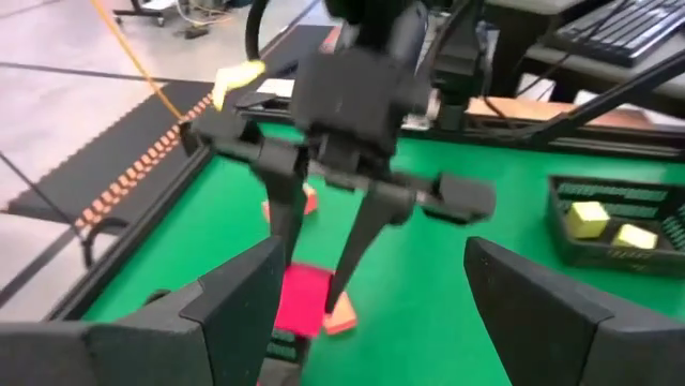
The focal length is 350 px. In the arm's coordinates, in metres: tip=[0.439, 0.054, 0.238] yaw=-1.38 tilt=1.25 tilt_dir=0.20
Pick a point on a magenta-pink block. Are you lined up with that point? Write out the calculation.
Magenta-pink block: pixel (305, 278)
Where the gripper would land if it went straight down: below the picture
Error right in the picture: about -0.037 m
Error up in the picture: about 0.058 m
Picture right, in the arm's axes = (cos(yaw), sin(yaw)) = (cos(-1.38), sin(-1.38)) = (0.190, -0.982)
Picture up, in the arm's axes = (-sin(yaw), cos(yaw)) = (0.982, 0.190)
Move = error right * picture right + error up * picture up = -0.037 * (0.190, -0.982) + 0.058 * (0.982, 0.190) = (0.050, 0.047) m
Goal = tip + move = (0.439, 0.054) + (0.050, 0.047) = (0.489, 0.101) m
Length of the move = sqrt(0.050^2 + 0.047^2) = 0.069 m
Lined up (within 0.02 m)? 0.069 >= 0.02, so no
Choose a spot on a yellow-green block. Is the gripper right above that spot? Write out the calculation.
Yellow-green block: pixel (634, 237)
Where the gripper would land if it went straight down: below the picture
Error right in the picture: about 0.299 m
Error up in the picture: about 0.192 m
Picture right, in the arm's axes = (cos(yaw), sin(yaw)) = (cos(-1.38), sin(-1.38)) = (0.190, -0.982)
Picture up, in the arm's axes = (-sin(yaw), cos(yaw)) = (0.982, 0.190)
Move = error right * picture right + error up * picture up = 0.299 * (0.190, -0.982) + 0.192 * (0.982, 0.190) = (0.245, -0.257) m
Goal = tip + move = (0.439, 0.054) + (0.245, -0.257) = (0.684, -0.203) m
Length of the move = sqrt(0.245^2 + (-0.257)^2) = 0.355 m
Lined up (within 0.02 m)? 0.355 >= 0.02, so no
